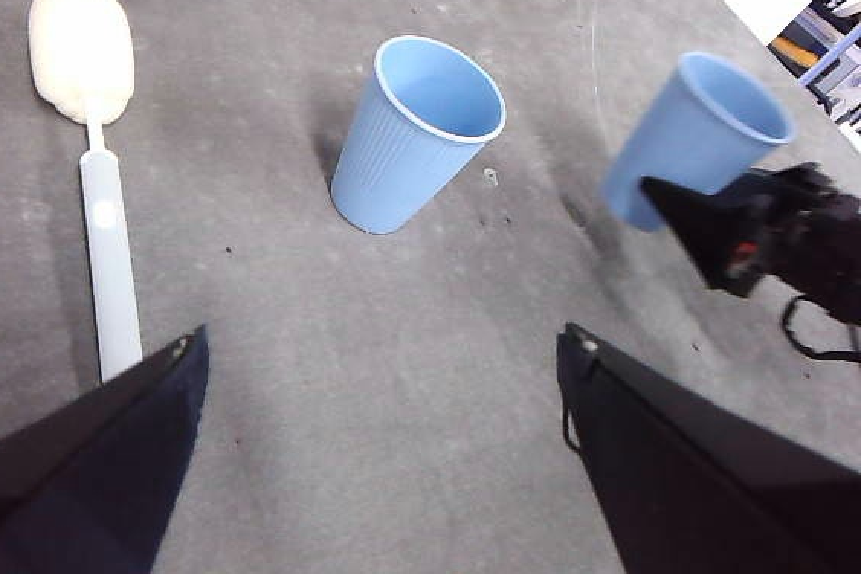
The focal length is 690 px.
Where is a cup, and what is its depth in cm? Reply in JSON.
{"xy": [391, 182], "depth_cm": 40.4}
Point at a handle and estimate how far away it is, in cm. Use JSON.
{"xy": [116, 315], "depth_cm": 32.7}
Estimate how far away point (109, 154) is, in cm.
37.4
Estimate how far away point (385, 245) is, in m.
0.448
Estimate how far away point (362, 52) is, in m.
0.570
